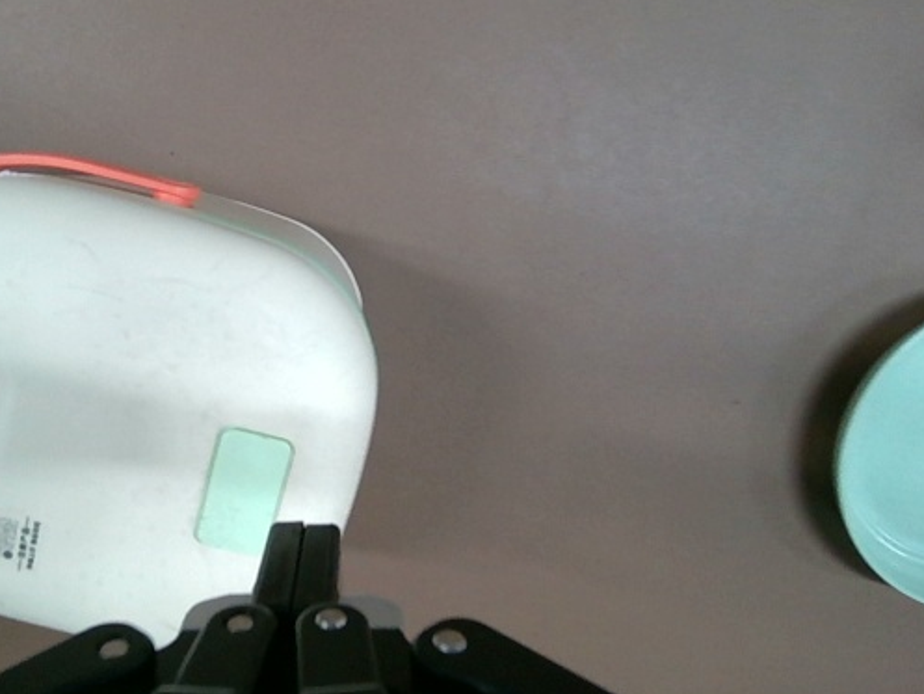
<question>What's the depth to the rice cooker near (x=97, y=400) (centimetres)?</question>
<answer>roughly 23.4 cm</answer>
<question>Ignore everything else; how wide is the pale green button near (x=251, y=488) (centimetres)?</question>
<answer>roughly 2.7 cm</answer>
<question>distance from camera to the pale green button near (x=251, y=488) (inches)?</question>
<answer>roughly 9.5 in</answer>
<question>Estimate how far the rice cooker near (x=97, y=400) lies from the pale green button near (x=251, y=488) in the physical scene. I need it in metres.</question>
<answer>roughly 0.059 m</answer>
